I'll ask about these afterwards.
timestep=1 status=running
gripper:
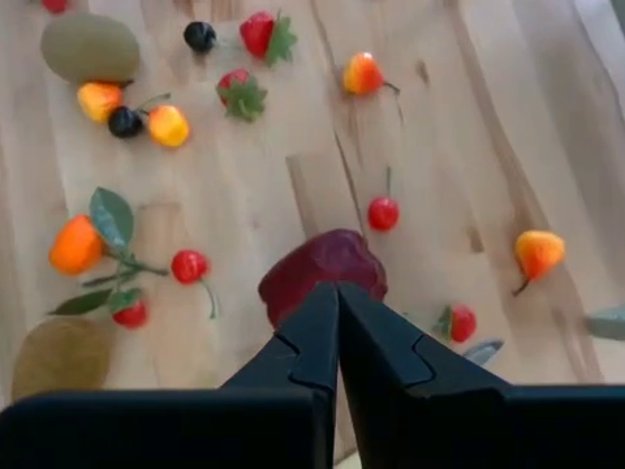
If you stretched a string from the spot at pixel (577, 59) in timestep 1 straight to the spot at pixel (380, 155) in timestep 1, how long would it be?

approx. 18.5 cm

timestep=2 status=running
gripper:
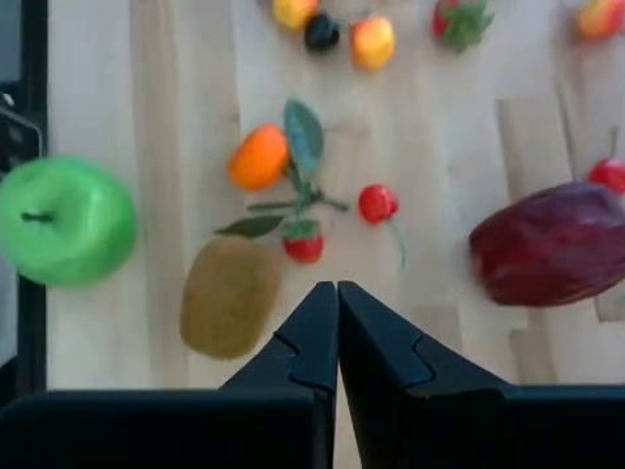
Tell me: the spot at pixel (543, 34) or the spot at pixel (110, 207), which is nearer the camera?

the spot at pixel (110, 207)

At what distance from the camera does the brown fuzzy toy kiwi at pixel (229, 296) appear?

approx. 22.9 cm

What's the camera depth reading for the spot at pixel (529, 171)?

approx. 28.6 cm

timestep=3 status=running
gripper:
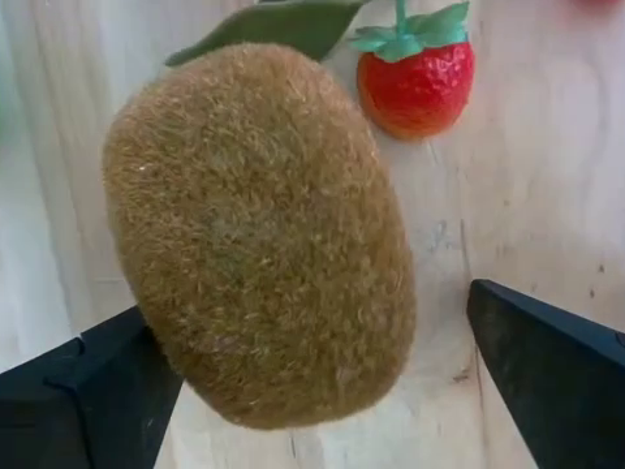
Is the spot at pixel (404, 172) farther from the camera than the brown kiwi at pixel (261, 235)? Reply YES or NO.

YES

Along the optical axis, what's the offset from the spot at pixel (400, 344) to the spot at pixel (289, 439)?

approx. 4.5 cm

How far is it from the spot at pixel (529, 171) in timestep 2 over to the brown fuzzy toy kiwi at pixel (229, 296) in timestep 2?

approx. 21.3 cm

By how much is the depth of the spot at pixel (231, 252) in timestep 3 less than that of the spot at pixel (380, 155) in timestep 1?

27.0 cm

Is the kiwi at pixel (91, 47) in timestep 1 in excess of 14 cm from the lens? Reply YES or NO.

YES

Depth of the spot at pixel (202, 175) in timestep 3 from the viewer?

approx. 6.8 cm

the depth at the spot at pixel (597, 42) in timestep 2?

approx. 29.7 cm

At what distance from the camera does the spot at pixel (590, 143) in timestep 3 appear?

approx. 10.4 cm

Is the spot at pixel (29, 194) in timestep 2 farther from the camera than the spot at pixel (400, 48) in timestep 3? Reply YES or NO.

YES

